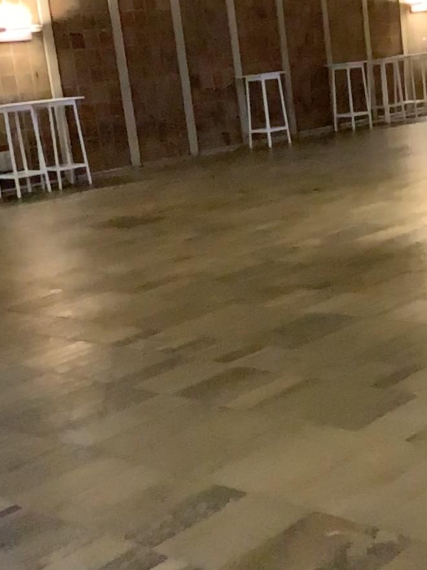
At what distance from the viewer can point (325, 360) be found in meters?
4.86

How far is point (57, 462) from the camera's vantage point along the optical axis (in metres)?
4.02

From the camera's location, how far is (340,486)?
347 cm

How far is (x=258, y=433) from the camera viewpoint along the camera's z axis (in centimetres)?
406

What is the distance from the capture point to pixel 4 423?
14.9 ft

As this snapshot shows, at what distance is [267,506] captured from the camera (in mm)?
3400

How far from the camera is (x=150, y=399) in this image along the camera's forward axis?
182 inches
